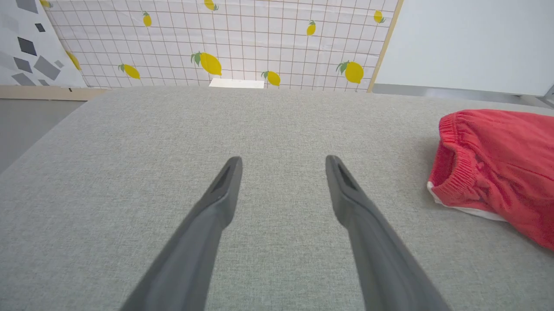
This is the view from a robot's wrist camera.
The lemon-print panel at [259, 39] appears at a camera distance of 792 millimetres.
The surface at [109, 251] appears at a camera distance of 169 millimetres.
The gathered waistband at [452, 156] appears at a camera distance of 218 millimetres.
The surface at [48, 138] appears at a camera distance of 284 millimetres.
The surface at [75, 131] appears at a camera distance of 291 millimetres.
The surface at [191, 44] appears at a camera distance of 801 millimetres.
